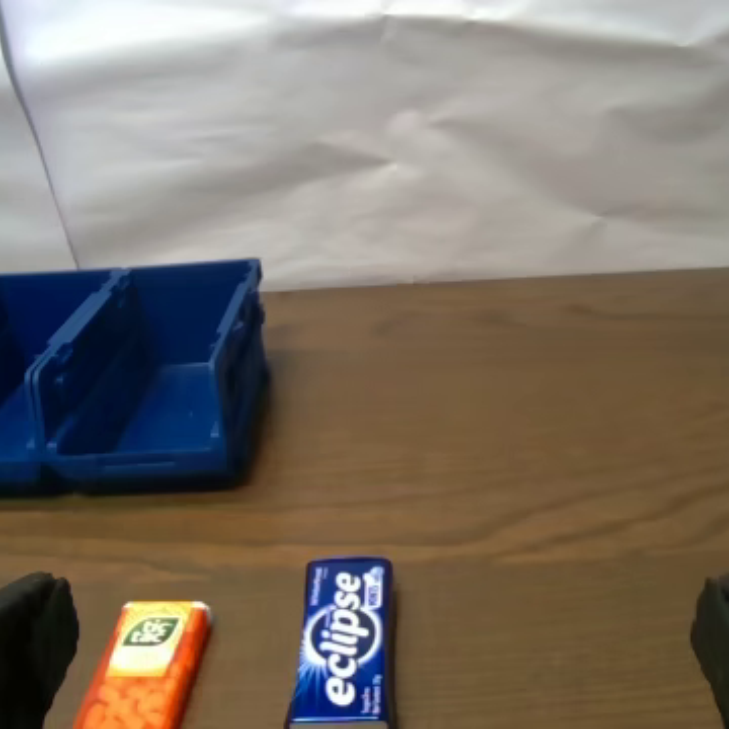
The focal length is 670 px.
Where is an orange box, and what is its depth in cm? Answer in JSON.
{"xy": [154, 653], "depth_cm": 26.9}
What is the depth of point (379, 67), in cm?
52.7
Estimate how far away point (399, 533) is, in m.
0.346
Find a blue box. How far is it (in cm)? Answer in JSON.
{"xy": [347, 638], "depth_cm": 26.5}
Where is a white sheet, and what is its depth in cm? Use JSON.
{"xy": [519, 122], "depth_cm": 55.6}
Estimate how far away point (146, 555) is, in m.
0.340
